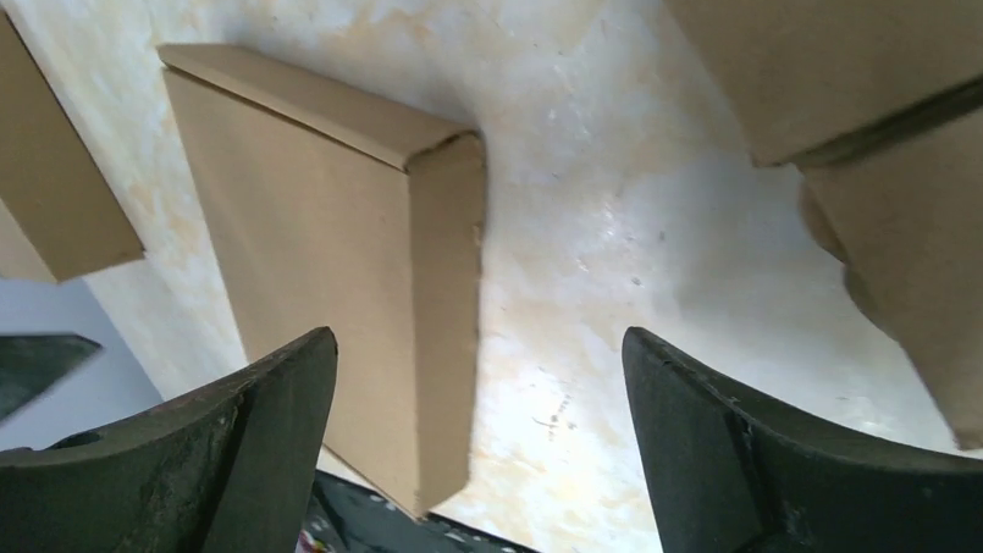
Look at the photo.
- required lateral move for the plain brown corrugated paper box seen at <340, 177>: left
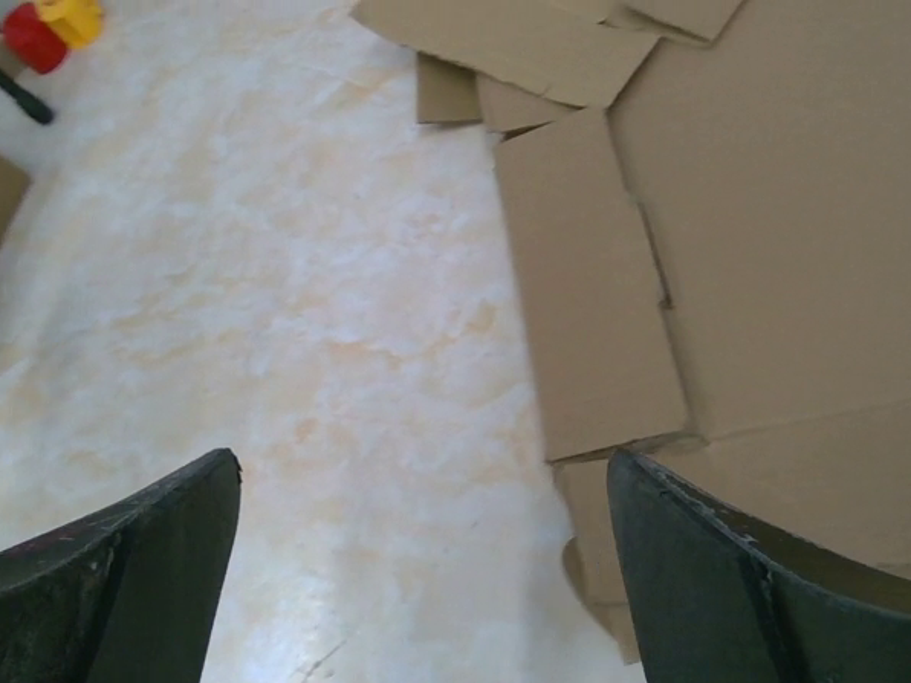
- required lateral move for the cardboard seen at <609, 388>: right
